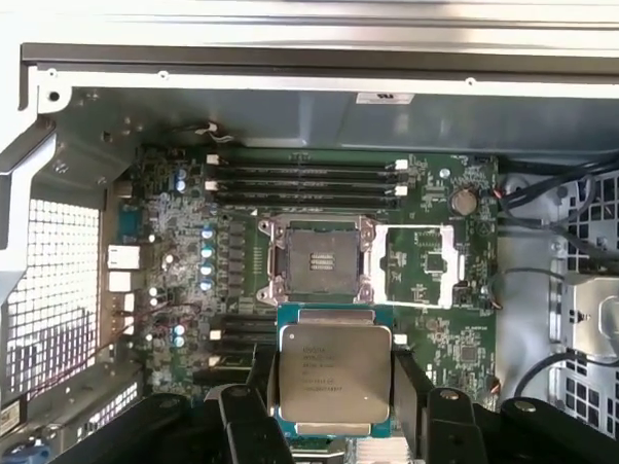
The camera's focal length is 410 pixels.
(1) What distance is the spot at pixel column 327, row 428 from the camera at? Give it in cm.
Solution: Approx. 15.5 cm.
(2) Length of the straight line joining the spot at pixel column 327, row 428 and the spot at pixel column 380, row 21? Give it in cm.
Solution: Approx. 18.3 cm.
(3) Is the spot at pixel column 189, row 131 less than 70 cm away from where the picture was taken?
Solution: Yes.
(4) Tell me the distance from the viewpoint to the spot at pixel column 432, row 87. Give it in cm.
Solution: Approx. 18.6 cm.
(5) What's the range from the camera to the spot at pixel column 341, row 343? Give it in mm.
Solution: Approx. 156 mm.
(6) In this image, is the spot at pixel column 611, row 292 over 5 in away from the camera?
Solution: Yes.
